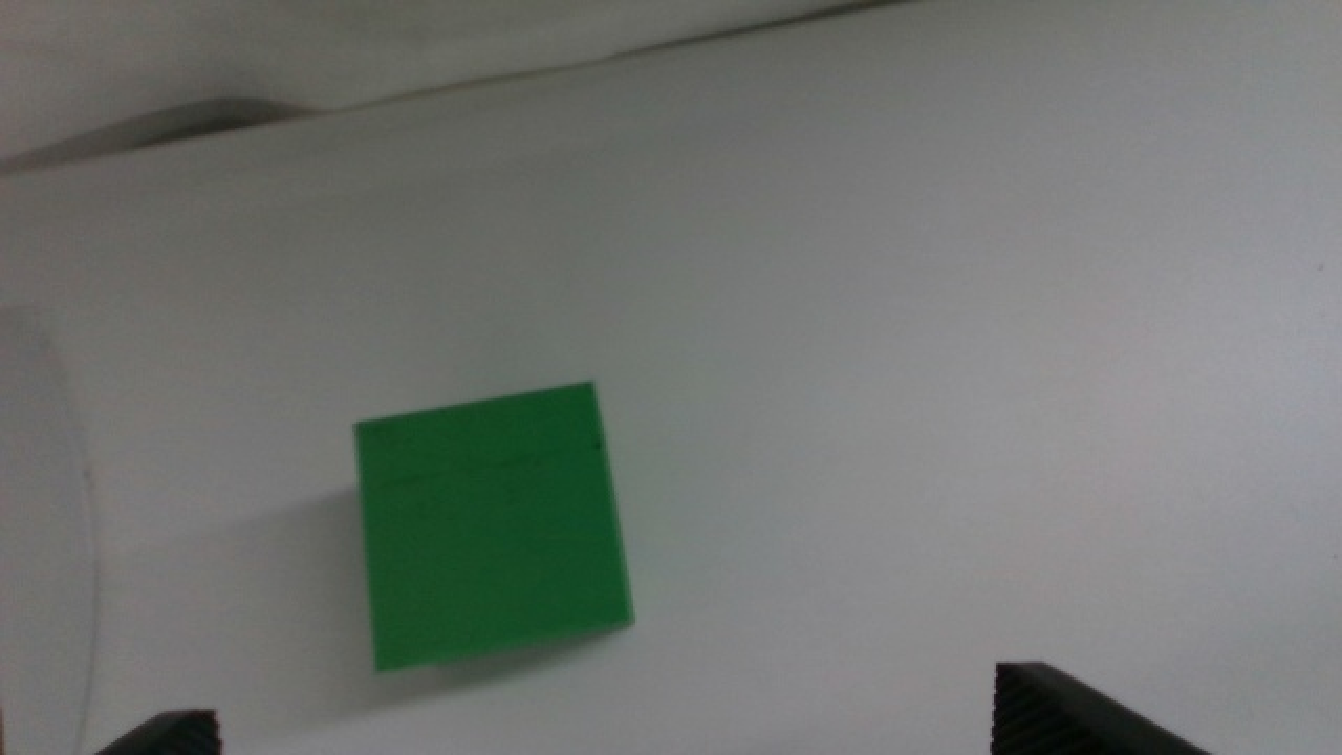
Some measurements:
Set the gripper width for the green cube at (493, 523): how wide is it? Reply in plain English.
The true width of the green cube at (493, 523) is 53 mm.

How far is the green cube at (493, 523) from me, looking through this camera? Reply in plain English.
In camera coordinates, the green cube at (493, 523) has a depth of 199 mm.

